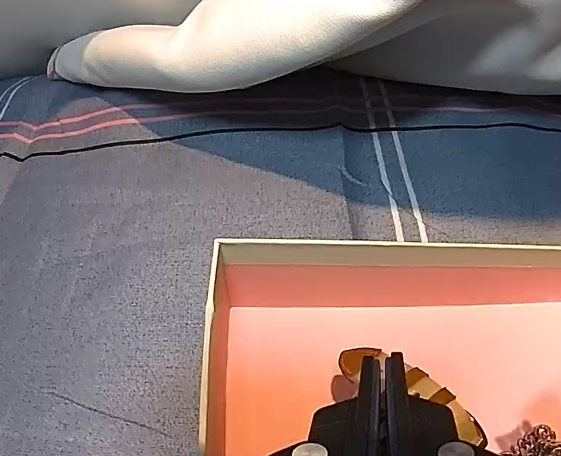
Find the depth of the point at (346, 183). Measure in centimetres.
25.3 centimetres

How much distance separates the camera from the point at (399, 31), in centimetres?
23.6 centimetres

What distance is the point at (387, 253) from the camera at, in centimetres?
17.4 centimetres

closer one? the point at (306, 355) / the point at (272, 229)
the point at (306, 355)

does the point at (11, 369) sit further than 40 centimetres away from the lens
nope

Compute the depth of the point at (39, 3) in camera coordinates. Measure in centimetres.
26.6 centimetres

